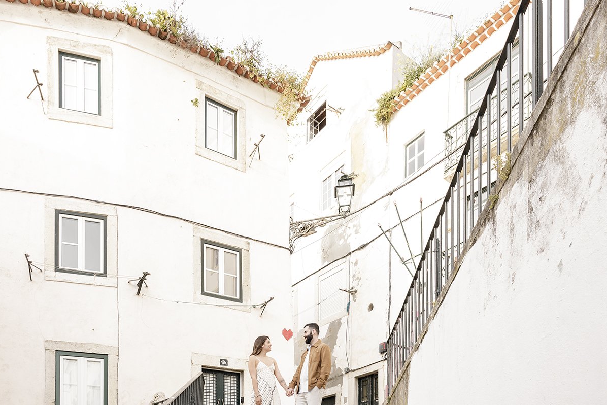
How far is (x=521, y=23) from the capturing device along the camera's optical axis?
520cm

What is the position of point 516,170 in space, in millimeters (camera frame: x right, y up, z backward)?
(1258, 190, -4759)

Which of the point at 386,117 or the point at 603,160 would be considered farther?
the point at 386,117

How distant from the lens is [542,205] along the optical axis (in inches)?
165

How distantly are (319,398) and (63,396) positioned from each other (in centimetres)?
441

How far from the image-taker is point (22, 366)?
36.5 feet

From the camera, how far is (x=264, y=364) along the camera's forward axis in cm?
927

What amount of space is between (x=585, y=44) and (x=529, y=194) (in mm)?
949

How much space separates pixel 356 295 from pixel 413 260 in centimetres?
335

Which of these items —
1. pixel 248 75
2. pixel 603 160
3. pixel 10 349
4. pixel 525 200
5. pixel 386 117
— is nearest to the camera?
pixel 603 160

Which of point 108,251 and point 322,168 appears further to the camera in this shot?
point 322,168

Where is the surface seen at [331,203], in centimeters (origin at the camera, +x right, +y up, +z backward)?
(73, -3, -2132)

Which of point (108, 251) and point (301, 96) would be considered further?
point (301, 96)

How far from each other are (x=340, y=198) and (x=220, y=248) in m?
4.03

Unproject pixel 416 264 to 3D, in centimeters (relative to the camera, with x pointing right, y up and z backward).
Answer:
(238, -131, -1685)

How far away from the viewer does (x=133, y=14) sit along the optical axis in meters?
13.4

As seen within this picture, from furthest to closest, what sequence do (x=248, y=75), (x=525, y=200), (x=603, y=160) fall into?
(x=248, y=75)
(x=525, y=200)
(x=603, y=160)

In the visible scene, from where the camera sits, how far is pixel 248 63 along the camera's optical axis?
1496 centimetres

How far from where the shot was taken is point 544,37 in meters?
11.8

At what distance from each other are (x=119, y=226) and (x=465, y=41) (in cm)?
763

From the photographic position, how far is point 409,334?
846 centimetres

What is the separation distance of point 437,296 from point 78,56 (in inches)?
329

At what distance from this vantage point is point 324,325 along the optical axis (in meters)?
20.1
